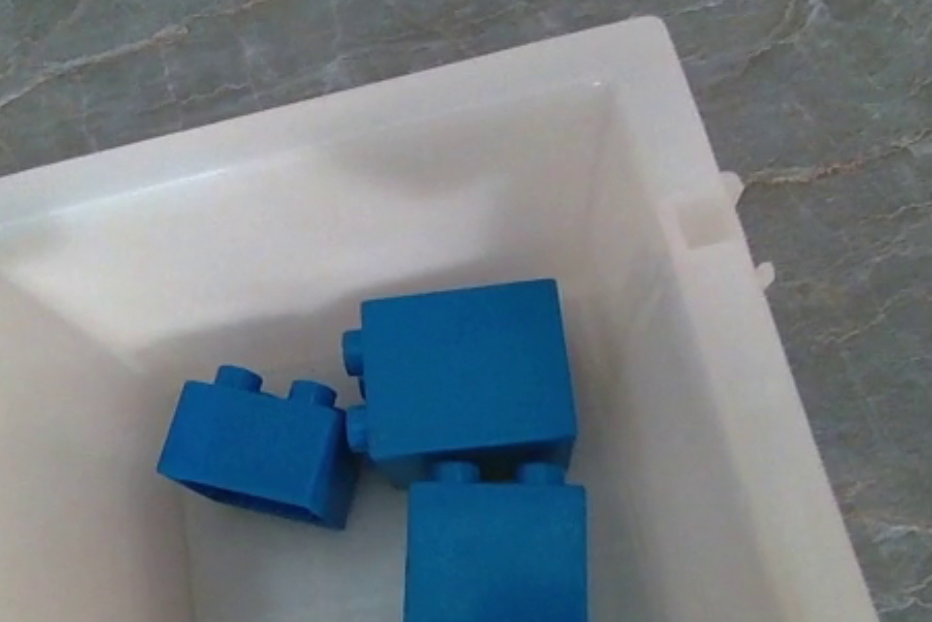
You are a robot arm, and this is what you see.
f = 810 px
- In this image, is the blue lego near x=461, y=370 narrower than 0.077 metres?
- Yep
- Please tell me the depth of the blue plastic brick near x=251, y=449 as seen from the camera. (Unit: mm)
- 154 millimetres
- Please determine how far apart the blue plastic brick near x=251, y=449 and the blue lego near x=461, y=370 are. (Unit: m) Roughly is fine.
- 0.04 metres
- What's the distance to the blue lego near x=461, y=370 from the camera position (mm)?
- 151 millimetres
